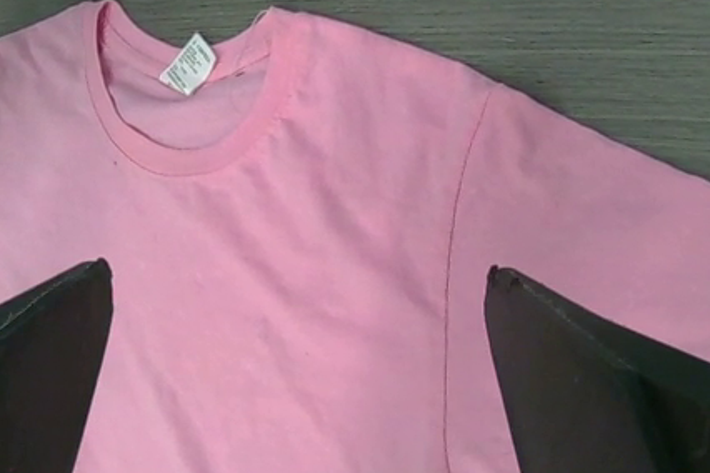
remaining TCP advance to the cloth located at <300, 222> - 146 millimetres
